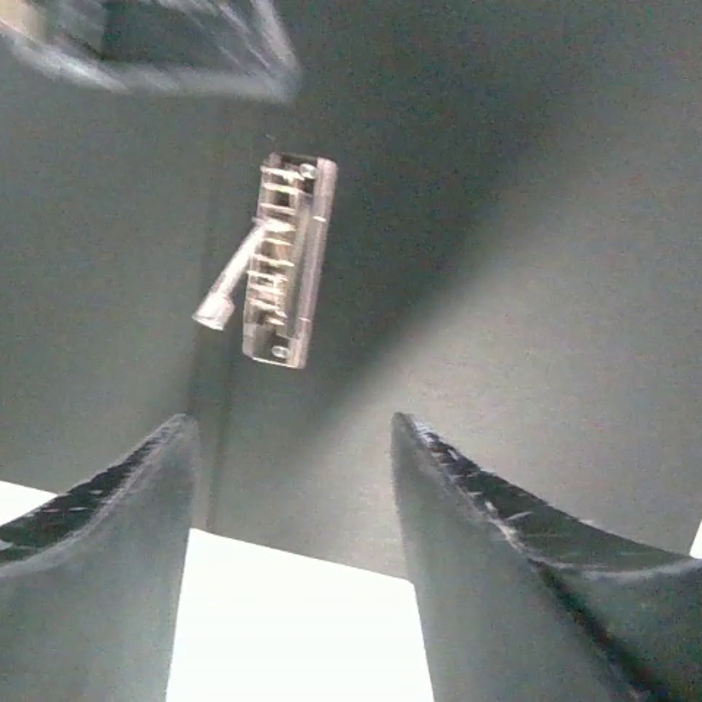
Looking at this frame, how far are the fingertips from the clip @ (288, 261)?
My estimate: 167 mm.
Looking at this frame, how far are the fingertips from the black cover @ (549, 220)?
My estimate: 187 mm.
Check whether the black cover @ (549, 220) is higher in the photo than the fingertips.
Yes.
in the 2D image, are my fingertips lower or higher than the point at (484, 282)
In the 2D image, the fingertips appear lower than the point at (484, 282).
